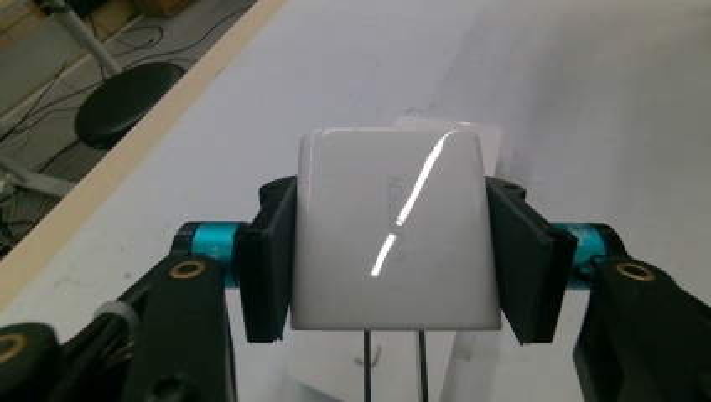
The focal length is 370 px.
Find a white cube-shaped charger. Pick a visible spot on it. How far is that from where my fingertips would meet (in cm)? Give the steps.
Where the fingertips would meet: at (386, 225), depth: about 11.4 cm
White cube-shaped charger: at (393, 265), depth: about 8.9 cm
Ahead = object depth - fingertip depth = 8.9 - 11.4 = -2.5 cm
Right of the fingertips: about 0.0 cm
Down from the fingertips: about 0.8 cm
Distance = sqrt(ahead^2 + right^2 + down^2) = sqrt((-2.5)^2 + 0.0^2 + 0.8^2) = 2.6 cm
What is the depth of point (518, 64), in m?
0.359
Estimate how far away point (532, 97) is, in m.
0.330
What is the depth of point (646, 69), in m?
0.324
